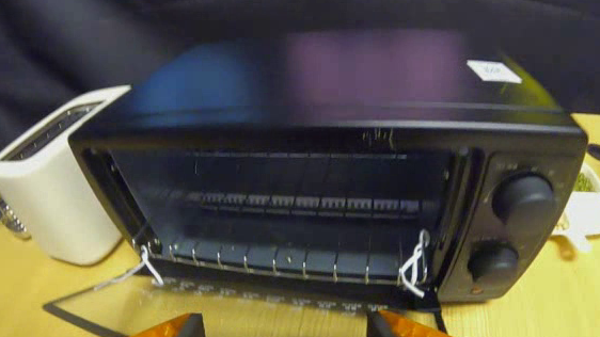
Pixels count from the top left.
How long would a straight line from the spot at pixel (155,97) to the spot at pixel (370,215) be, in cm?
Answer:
22.0cm
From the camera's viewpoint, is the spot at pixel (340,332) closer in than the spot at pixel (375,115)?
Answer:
nope
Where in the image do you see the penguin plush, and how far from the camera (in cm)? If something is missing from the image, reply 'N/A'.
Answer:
N/A
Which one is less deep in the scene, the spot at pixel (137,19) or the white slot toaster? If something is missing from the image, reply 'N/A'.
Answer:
the white slot toaster
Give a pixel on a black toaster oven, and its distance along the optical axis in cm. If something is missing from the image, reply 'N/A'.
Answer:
(333,133), 17.2cm
